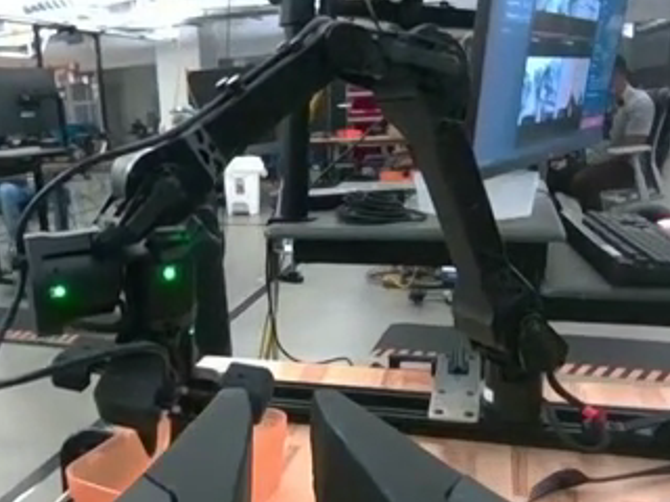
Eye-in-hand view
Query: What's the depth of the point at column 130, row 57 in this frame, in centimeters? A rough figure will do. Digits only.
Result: 561
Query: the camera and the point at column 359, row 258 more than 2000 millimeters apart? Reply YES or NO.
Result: NO.
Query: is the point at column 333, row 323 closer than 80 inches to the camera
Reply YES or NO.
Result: NO.
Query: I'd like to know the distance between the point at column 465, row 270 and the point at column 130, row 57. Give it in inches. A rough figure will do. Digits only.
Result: 217
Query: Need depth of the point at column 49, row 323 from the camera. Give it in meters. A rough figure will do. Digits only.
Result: 0.47
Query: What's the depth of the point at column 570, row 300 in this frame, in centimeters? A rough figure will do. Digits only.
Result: 103
